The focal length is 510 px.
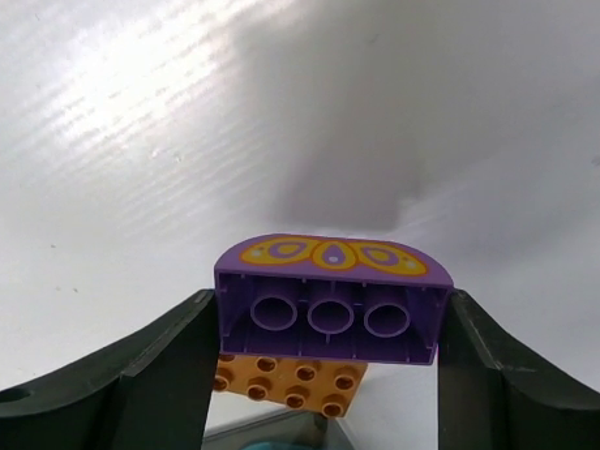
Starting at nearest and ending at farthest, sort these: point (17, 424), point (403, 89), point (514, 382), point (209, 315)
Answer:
point (17, 424) < point (514, 382) < point (209, 315) < point (403, 89)

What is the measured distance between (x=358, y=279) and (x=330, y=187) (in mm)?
48

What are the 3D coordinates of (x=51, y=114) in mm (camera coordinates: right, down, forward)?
(-81, -36, 173)

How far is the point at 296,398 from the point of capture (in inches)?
8.25

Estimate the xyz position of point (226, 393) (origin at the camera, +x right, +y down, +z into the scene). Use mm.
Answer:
(-15, 35, 106)

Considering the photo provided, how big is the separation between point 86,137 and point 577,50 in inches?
6.26

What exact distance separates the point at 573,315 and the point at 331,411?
0.346 ft

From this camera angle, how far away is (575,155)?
0.167m

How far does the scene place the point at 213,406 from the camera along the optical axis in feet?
0.317

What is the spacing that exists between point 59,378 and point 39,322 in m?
0.149

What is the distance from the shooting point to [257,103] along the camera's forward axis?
16.7cm

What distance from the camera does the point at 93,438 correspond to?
0.175 feet

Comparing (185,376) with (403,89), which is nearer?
(185,376)

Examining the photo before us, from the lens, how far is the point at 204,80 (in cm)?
16.5

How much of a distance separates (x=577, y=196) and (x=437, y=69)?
0.223 ft

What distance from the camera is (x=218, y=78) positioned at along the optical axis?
0.164 metres

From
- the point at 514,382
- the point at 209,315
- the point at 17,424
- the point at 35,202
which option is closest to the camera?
the point at 17,424

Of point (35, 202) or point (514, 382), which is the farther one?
point (35, 202)

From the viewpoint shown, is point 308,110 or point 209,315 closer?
point 209,315

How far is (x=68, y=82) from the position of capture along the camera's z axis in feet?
0.552

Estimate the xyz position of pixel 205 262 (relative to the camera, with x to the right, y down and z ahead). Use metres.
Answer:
(-0.035, 0.014, 0.195)

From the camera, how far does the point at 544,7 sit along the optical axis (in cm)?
14.8
